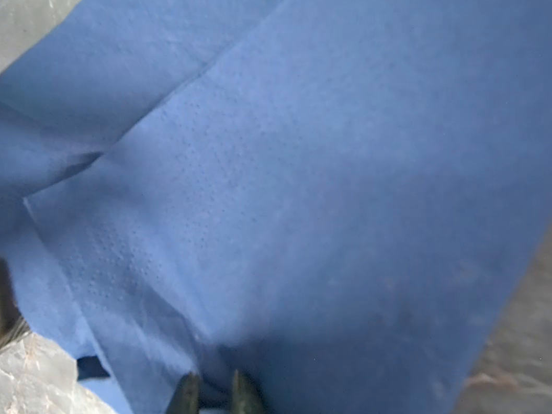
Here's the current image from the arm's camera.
How far into the scene is the surface at 243,334, counting from the camera? Roughly is fine. Answer: ~9 cm
Is distance camera to the surface at 247,168 smaller than 6.2 cm? Answer yes or no. Answer: no
If I'm looking through this camera, how far away is the surface at 269,142? Roughly is fine. Answer: ~8 cm
I need to know if the surface at 519,321 is closer than 10 cm to the camera. Answer yes or no. Answer: yes
Quick one: depth of the surface at 517,367? Roughly is fine. Answer: ~8 cm
